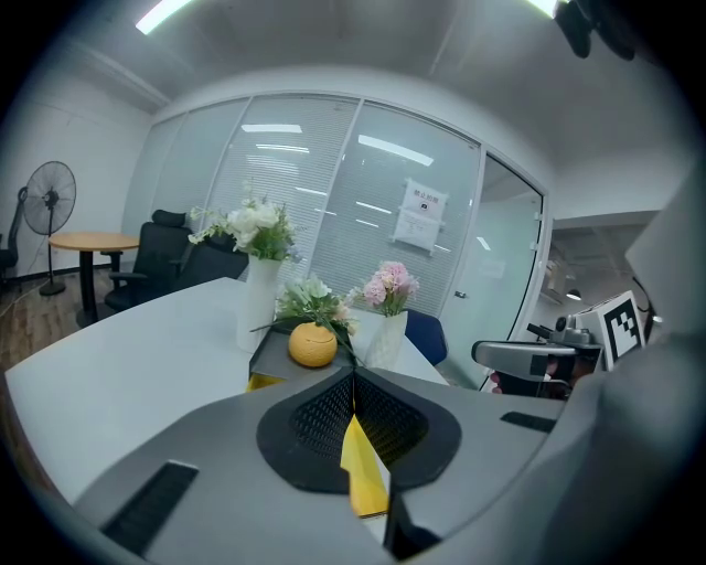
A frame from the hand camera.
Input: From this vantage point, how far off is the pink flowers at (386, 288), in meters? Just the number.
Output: 0.308
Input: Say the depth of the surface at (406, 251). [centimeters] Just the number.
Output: 117.6
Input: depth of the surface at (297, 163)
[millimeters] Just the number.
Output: 1082
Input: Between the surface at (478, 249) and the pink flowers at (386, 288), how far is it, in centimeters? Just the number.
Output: 208.6
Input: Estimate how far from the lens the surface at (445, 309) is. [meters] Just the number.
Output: 1.225
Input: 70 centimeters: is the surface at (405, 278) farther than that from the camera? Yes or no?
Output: No
